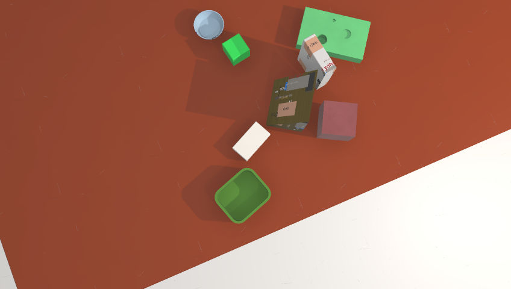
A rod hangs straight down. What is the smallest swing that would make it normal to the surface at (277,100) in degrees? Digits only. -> 58
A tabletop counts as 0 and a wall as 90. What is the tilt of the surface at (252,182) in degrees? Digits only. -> 0
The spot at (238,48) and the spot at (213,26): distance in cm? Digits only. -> 7.9
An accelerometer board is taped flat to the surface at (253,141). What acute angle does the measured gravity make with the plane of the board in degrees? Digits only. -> 90
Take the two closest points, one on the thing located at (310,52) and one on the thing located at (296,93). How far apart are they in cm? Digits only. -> 0.7
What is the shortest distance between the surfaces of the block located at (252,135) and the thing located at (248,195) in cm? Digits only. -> 1.4
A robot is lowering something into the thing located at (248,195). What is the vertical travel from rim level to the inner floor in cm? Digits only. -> 2.6
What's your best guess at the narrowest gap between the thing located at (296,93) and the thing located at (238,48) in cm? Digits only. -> 6.3
